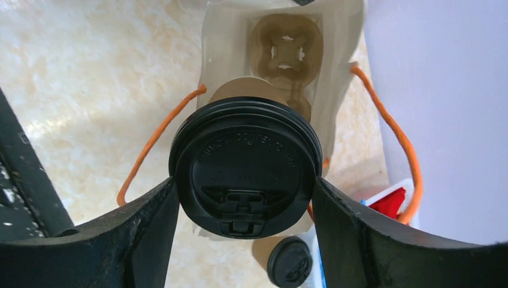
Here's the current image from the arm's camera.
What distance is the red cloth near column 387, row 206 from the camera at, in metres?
It's 0.567 m away.

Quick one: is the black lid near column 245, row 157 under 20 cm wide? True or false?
True

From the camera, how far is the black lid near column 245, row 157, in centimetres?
Estimated at 13.5 cm.

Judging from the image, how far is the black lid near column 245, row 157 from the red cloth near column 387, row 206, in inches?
It's about 21.3 in.

